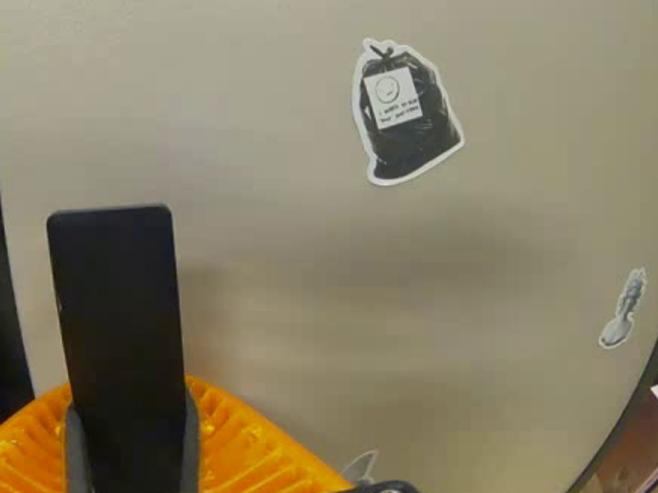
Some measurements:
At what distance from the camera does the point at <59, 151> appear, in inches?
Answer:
~5.9 inches
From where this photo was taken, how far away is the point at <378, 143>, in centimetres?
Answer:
~15.1 centimetres
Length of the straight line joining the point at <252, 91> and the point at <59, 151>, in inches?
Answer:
~3.0 inches
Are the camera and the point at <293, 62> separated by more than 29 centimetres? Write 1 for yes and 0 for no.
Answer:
0
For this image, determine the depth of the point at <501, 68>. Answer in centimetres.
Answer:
~14.7 centimetres
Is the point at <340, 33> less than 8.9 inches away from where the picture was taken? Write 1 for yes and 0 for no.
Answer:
1
